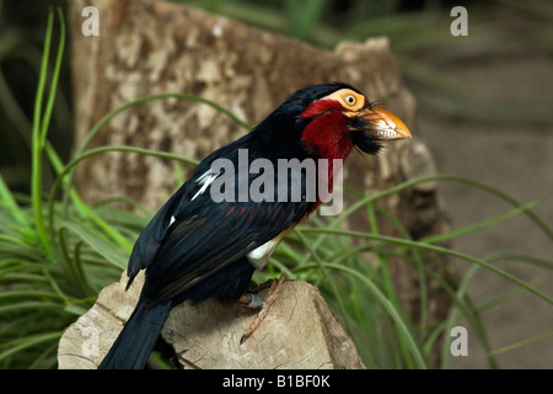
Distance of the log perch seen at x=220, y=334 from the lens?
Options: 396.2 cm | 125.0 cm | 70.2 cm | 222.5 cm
70.2 cm
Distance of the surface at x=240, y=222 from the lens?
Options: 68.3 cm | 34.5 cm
68.3 cm
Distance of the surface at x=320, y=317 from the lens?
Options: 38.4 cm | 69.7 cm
69.7 cm
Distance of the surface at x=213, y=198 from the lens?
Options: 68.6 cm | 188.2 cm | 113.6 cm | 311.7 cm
68.6 cm
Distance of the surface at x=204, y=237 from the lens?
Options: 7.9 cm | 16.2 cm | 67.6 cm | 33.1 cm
67.6 cm
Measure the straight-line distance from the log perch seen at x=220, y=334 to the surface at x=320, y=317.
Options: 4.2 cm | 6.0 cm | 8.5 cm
6.0 cm
